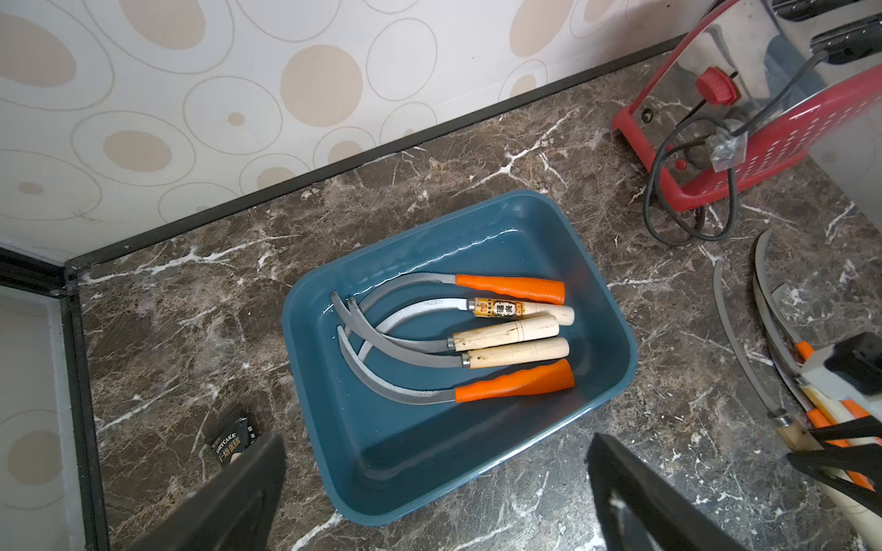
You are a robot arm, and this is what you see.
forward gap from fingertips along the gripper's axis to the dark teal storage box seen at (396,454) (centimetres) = 16.6
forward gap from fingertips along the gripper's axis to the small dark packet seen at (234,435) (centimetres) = 16.6
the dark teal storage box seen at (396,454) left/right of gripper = left
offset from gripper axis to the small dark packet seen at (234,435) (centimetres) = left: 22.3, then down: 21.3
